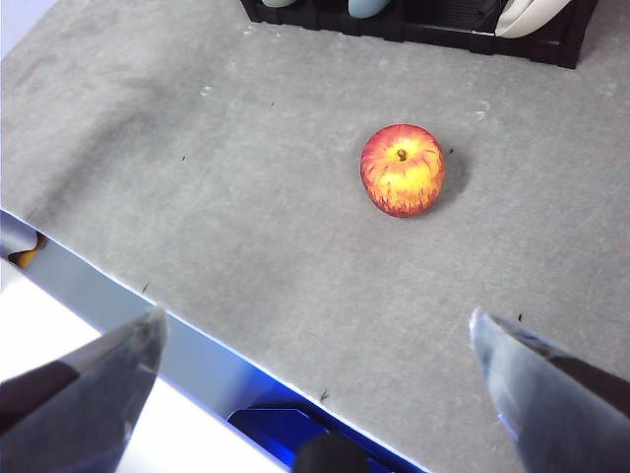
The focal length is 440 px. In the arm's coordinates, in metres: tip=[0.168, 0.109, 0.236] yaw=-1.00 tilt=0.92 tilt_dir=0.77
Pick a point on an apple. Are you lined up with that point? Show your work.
Apple: at (401, 158)
Going straight down, the gripper lands at: (399, 423)
Error right in the image ≈ 0.023 m
Error up in the image ≈ 0.191 m
Image right, in the arm's axes = (cos(yaw), sin(yaw)) = (cos(-1.00), sin(-1.00)) = (0.540, -0.841)
Image up, in the arm's axes = (-sin(yaw), cos(yaw)) = (0.841, 0.540)
Move = error right · image right + error up · image up = 0.023 · (0.540, -0.841) + 0.191 · (0.841, 0.540) = (0.173, 0.084) m
Target = tip + move = (0.168, 0.109) + (0.173, 0.084) = (0.341, 0.193) m
Distance to move = √(0.173² + 0.084²) = 0.192 m
Lined up (within 0.02 m)? 0.192 ≥ 0.02, so no
